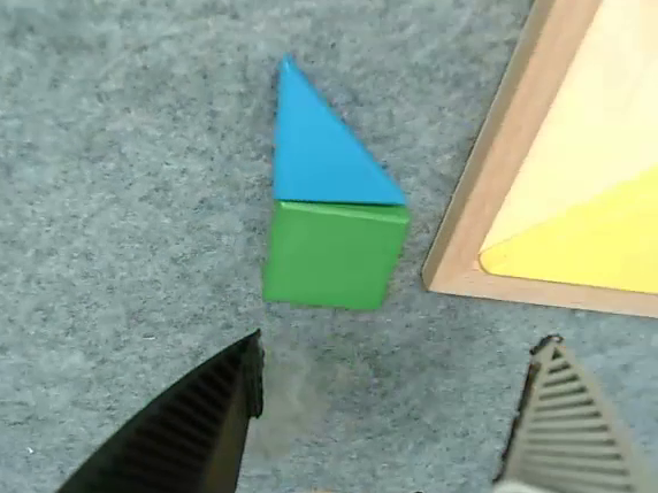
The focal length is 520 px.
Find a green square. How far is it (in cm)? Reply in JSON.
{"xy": [333, 253], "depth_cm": 14.0}
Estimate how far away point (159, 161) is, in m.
0.132
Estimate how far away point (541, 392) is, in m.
0.097
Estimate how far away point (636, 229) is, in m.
0.139
